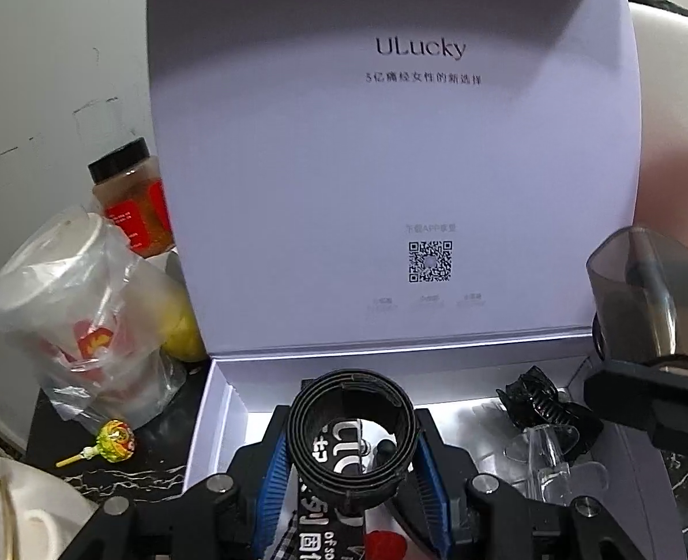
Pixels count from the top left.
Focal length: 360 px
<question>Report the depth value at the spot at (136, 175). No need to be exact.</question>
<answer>About 26cm.</answer>
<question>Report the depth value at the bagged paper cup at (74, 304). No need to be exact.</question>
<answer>About 14cm.</answer>
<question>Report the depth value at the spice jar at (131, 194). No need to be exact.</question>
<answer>About 26cm.</answer>
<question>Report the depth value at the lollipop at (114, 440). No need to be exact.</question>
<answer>About 17cm.</answer>
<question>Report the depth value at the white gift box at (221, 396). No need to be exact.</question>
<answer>About 17cm.</answer>
